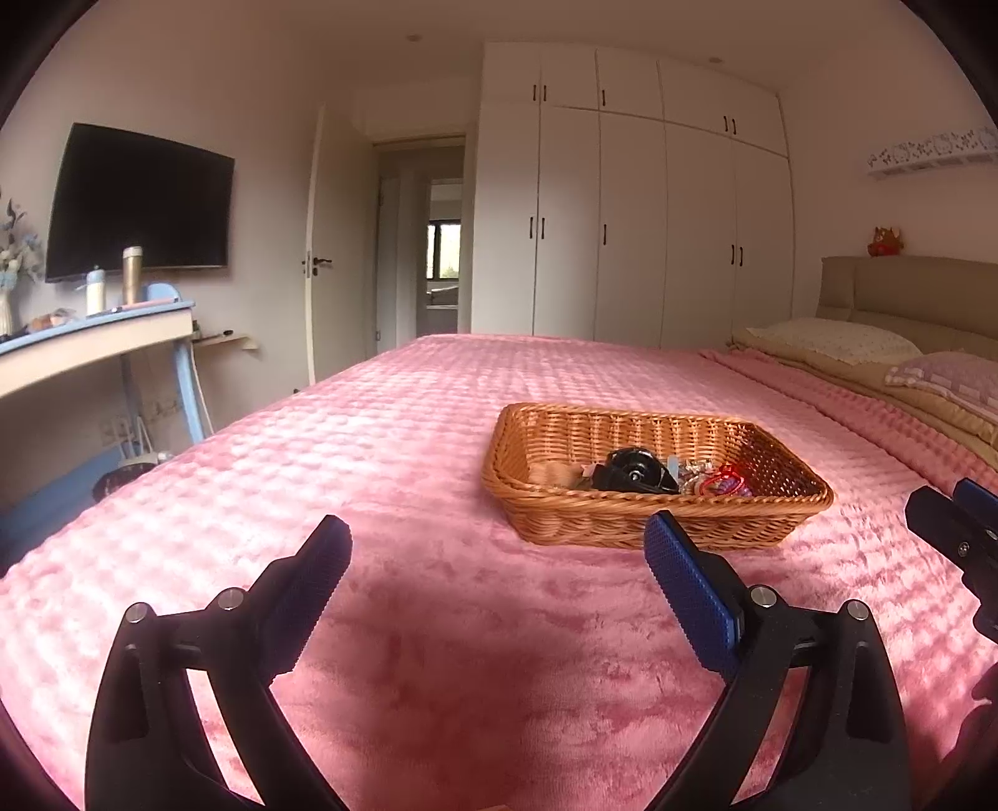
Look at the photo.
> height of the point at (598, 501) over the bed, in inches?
2.2
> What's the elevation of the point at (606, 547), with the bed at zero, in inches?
0.0
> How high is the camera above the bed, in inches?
6.9
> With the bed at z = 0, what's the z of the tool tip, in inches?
4.0
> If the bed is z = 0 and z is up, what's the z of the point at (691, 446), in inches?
1.1
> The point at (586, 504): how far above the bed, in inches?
2.1
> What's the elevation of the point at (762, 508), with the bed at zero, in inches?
2.1
